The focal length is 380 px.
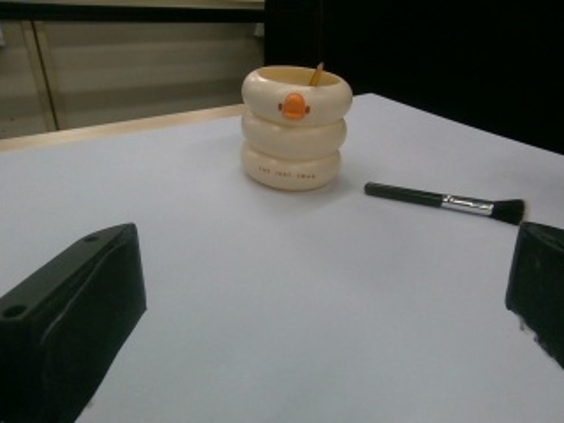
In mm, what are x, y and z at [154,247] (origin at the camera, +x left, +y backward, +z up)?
(93, -280, -26)

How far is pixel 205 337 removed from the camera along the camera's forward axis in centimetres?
21.5

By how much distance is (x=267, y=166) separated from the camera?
1.171ft

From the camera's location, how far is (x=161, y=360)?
0.659 ft

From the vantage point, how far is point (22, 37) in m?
1.243

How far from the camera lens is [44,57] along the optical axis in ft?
4.314

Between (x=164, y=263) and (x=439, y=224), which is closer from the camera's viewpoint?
(x=164, y=263)

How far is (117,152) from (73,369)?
0.384 metres

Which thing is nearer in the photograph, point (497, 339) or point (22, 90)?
point (497, 339)

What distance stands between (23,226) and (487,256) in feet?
1.184

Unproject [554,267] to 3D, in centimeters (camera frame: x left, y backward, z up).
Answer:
(-5.6, -7.7, -1.1)

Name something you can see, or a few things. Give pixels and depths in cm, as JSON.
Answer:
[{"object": "cream holder", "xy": [296, 129], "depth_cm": 33.5}]

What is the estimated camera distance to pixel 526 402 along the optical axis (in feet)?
0.640

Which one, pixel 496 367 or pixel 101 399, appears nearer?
pixel 101 399

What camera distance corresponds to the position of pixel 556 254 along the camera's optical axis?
0.077 meters

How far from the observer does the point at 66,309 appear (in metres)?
0.063

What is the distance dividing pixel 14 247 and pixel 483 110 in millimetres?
1079
